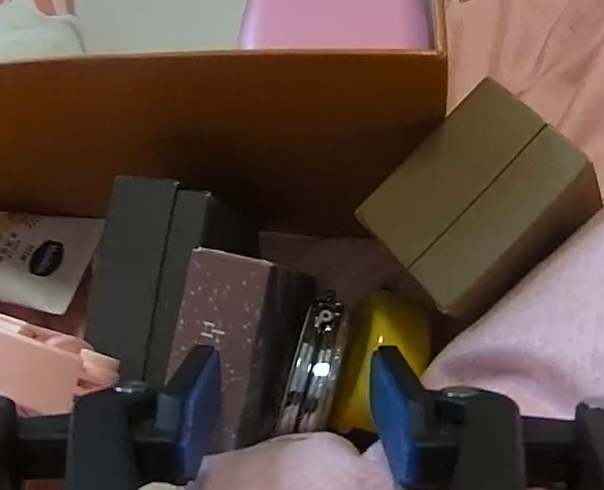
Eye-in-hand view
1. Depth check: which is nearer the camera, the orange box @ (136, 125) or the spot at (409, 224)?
the spot at (409, 224)
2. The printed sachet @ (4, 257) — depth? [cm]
26.0 cm
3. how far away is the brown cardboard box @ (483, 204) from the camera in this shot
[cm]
17.4 cm
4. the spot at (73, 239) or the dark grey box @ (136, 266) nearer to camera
the dark grey box @ (136, 266)
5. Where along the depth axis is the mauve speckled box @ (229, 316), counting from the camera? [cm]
17.0 cm
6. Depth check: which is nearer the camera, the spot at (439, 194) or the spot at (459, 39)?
the spot at (439, 194)
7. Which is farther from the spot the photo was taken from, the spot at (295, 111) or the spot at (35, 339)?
the spot at (295, 111)
